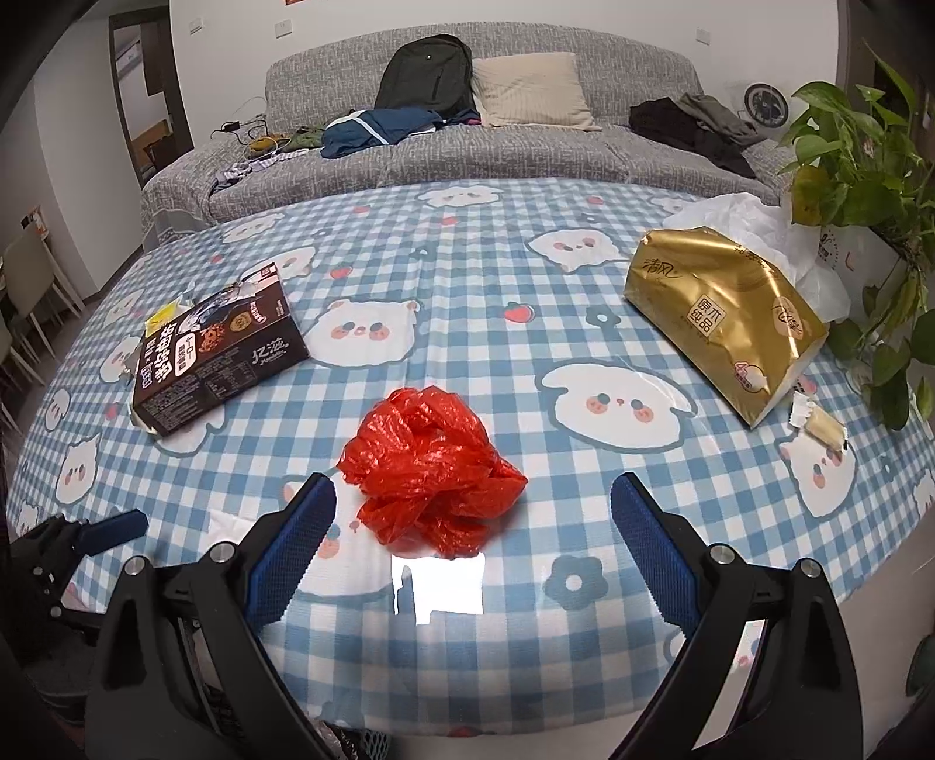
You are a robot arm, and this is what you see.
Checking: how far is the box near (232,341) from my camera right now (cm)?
approx. 20.7 centimetres
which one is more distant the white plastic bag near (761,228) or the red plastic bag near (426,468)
the white plastic bag
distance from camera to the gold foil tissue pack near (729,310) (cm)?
approx. 20.4 centimetres
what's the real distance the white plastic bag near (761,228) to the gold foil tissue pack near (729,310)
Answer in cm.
approx. 21.3 centimetres
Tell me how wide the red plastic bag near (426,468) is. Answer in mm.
approx. 81 millimetres
